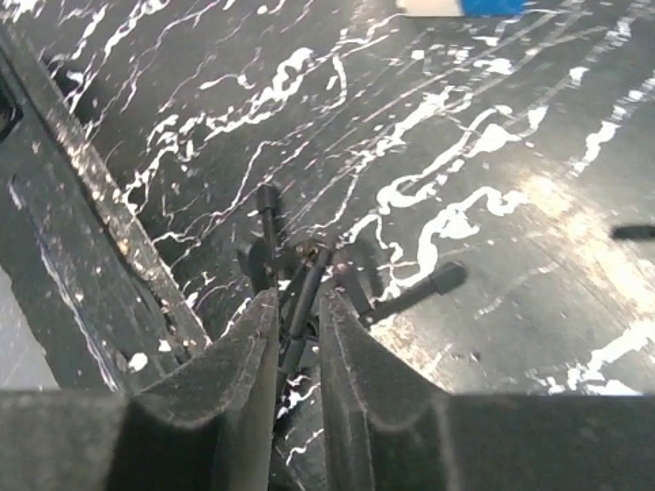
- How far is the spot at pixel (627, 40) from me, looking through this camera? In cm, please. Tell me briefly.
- Estimated at 33 cm.
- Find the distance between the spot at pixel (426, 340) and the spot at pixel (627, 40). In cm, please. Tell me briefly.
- Looks like 22 cm.
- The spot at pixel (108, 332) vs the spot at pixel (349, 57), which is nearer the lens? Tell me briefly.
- Closer: the spot at pixel (349, 57)
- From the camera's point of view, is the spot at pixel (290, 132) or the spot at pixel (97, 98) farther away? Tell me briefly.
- Looks like the spot at pixel (97, 98).
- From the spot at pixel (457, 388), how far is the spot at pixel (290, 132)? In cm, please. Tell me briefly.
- Just about 22 cm.
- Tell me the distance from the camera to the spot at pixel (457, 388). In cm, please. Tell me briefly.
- Roughly 35 cm.
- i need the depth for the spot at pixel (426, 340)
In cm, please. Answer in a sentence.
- It's roughly 36 cm from the lens.
